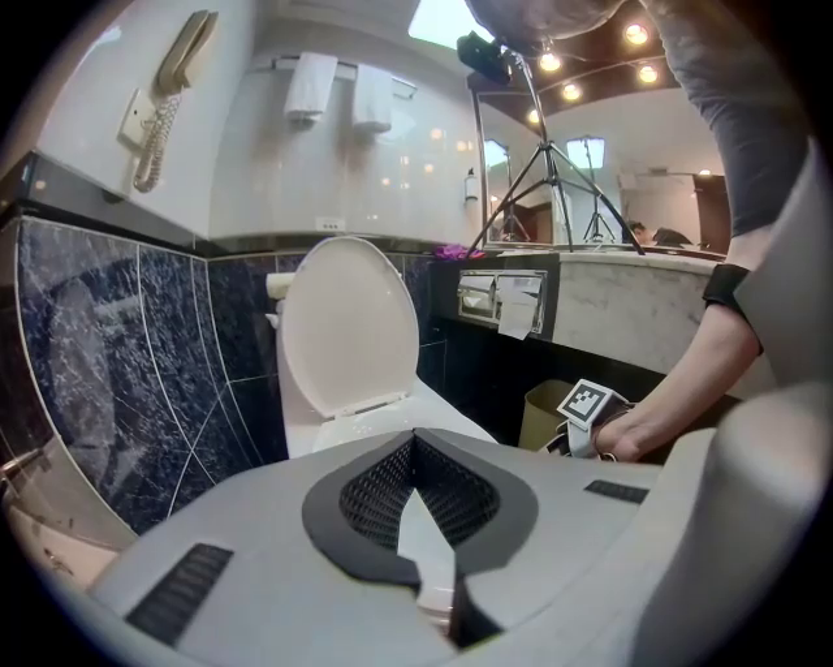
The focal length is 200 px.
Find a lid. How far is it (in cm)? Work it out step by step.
Location: (348, 323)
Edge pixels: (282, 343), (411, 305)
Size in pixels = sqrt((411 - 282)**2 + (343 - 305)**2) = 134 px
Real size ~ 34.4 cm
Distance from the camera = focal length * real size / size in pixels = 200 * 34.4 / 134 = 51.3 cm
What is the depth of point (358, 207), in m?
0.624
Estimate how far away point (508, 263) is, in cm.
51.4
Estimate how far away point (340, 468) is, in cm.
6.4
